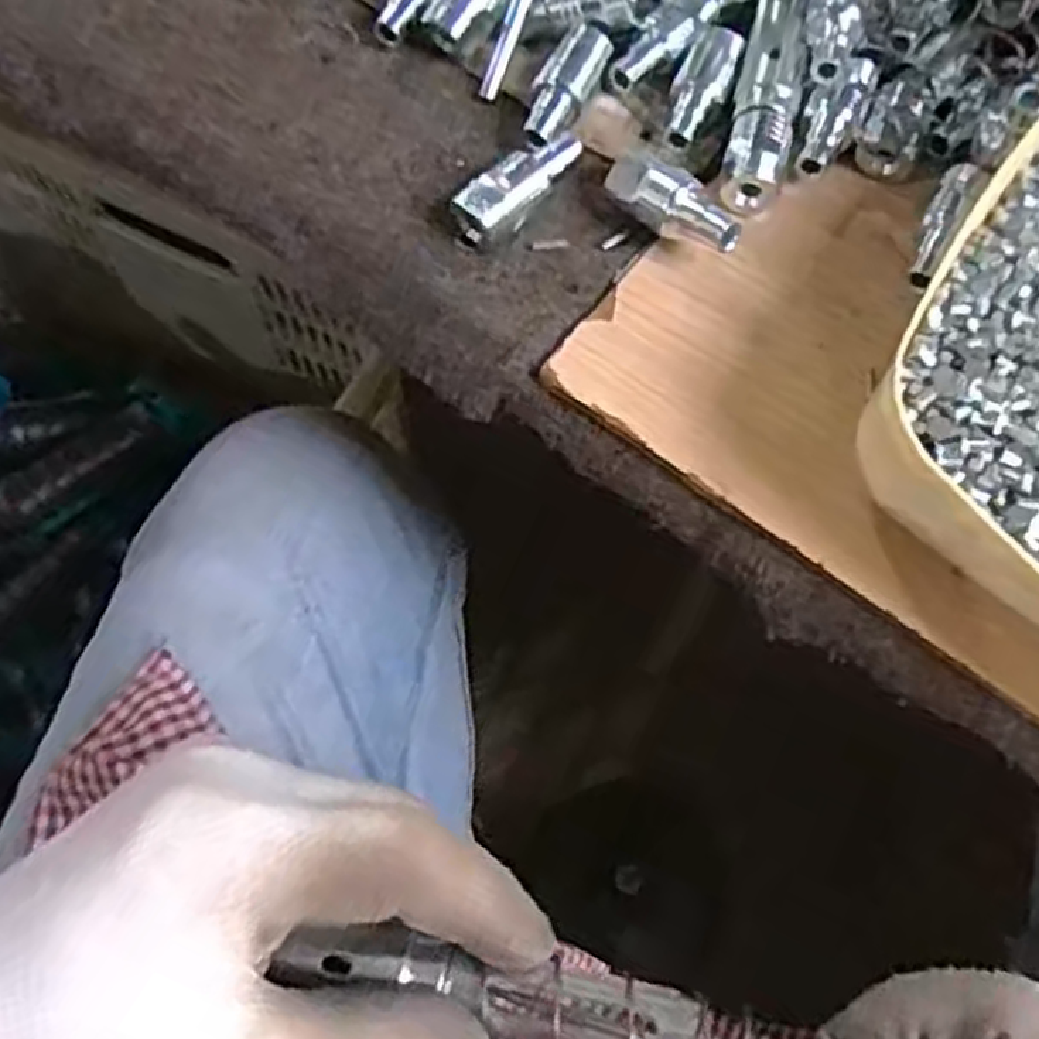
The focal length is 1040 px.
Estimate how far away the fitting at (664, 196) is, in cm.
36.1
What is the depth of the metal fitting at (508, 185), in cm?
36.3
